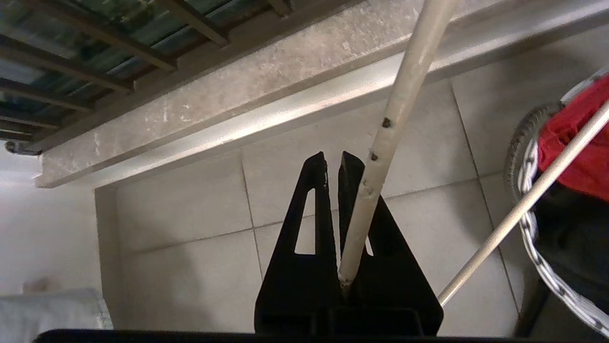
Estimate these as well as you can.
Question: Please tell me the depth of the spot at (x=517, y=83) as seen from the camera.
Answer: approximately 664 mm

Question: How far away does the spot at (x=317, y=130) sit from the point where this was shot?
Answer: approximately 853 mm

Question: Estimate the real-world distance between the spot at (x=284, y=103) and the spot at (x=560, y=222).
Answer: approximately 547 mm

